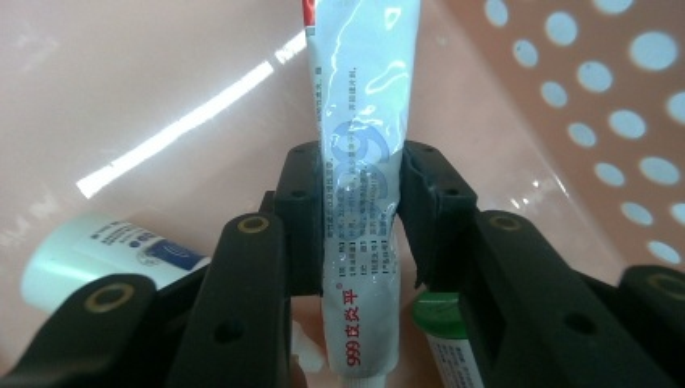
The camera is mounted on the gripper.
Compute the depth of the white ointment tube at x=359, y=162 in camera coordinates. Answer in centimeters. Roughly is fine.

It's 9 cm away.

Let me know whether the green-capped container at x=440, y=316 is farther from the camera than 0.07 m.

yes

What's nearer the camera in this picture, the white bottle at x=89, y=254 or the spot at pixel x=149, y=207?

the white bottle at x=89, y=254

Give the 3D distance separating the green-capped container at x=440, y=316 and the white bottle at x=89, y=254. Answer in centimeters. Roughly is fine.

~10 cm

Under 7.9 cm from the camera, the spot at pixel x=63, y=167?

no

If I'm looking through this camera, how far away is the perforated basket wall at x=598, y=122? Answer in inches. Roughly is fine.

About 4 in.

